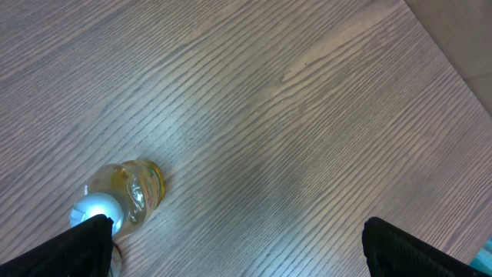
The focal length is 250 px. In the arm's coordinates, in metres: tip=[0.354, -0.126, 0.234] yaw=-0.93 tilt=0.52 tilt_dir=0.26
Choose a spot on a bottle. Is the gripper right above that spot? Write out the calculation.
Bottle: pixel (125, 189)
Going straight down, the gripper lands at: (206, 173)
Error right in the picture ≈ -0.073 m
Error up in the picture ≈ -0.003 m
Picture right, in the arm's axes = (cos(yaw), sin(yaw)) = (cos(-0.93), sin(-0.93)) = (0.598, -0.802)
Picture up, in the arm's axes = (-sin(yaw), cos(yaw)) = (0.802, 0.598)
Move = error right × picture right + error up × picture up = -0.073 × (0.598, -0.802) + (-0.003) × (0.802, 0.598) = (-0.046, 0.057) m
Goal = tip + move = (0.354, -0.126) + (-0.046, 0.057) = (0.308, -0.069) m
Distance to move = √((-0.046)² + 0.057²) = 0.073 m
Lined up (within 0.02 m)? 0.073 ≥ 0.02, so no
